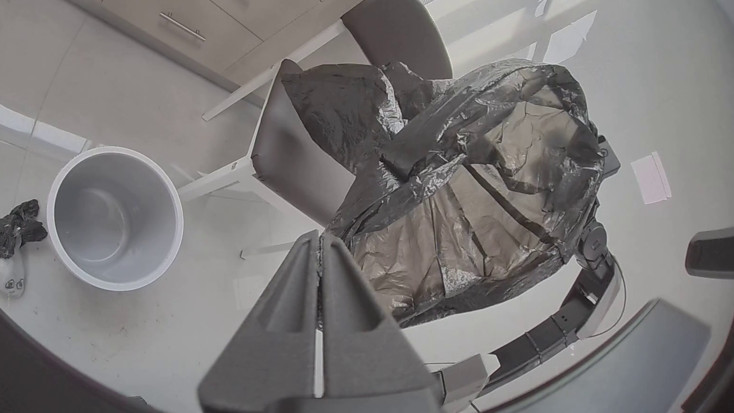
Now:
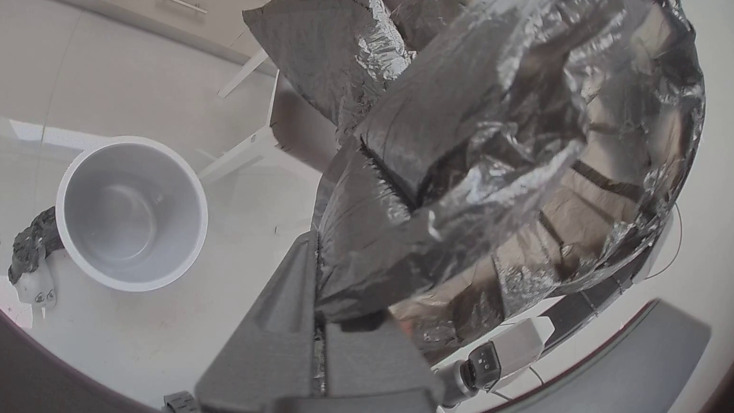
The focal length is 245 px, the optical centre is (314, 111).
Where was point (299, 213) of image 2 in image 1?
[264, 240]
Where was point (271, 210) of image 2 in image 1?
[239, 234]
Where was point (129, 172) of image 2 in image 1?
[113, 179]
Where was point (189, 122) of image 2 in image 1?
[172, 139]
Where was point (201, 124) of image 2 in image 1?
[183, 142]
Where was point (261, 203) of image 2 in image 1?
[230, 226]
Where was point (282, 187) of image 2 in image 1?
[253, 213]
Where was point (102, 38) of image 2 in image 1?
[103, 45]
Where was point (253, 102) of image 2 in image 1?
[235, 128]
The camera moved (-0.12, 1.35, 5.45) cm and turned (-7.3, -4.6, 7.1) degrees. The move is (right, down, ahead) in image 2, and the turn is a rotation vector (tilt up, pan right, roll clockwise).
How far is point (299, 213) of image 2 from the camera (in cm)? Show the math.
In image 1: (264, 240)
Lens distortion: too large to triangulate
Depth ≈ 86.2 cm
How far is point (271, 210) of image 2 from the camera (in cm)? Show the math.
In image 1: (239, 234)
Lens distortion: too large to triangulate
Depth ≈ 77.7 cm
